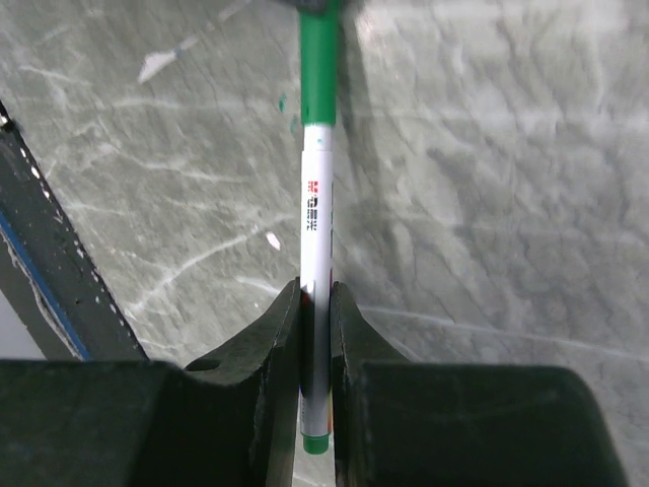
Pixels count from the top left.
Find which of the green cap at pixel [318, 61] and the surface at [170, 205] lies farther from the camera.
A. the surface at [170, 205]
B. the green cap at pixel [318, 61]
A.
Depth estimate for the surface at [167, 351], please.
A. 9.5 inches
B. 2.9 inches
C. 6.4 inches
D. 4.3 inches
A.
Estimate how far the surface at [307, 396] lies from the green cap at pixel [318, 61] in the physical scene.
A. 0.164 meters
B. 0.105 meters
B.
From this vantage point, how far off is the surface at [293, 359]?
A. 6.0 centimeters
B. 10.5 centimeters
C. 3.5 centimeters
B.
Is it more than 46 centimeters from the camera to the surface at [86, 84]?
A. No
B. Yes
A.
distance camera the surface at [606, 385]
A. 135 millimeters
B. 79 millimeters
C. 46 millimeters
A.
